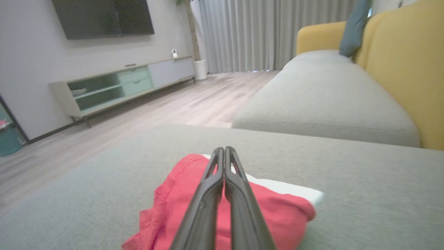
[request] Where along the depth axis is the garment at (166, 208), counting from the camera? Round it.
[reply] 18 centimeters.
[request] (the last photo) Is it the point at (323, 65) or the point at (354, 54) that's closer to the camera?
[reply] The point at (323, 65).
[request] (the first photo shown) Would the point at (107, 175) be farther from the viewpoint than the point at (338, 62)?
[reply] No.
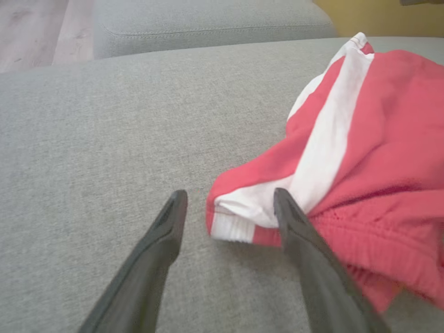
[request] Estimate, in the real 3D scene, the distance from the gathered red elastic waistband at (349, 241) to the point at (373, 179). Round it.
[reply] 4 centimeters.
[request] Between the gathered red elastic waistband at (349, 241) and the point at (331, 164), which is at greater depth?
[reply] The point at (331, 164).
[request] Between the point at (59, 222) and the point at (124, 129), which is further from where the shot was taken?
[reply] The point at (124, 129).
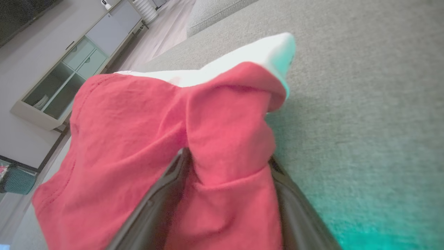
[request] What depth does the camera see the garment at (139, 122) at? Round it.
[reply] 11 centimeters.
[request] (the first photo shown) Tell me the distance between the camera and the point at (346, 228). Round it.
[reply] 18 centimeters.
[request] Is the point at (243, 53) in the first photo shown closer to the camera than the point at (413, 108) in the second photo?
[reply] No.
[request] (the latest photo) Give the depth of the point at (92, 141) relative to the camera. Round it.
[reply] 11 centimeters.
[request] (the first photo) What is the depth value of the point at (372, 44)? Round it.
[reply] 107 centimeters.
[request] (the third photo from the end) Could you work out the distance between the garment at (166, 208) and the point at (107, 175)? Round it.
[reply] 24 centimeters.
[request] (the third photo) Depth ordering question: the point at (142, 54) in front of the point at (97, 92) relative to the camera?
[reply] No.
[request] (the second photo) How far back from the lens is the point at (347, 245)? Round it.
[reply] 9 centimeters.
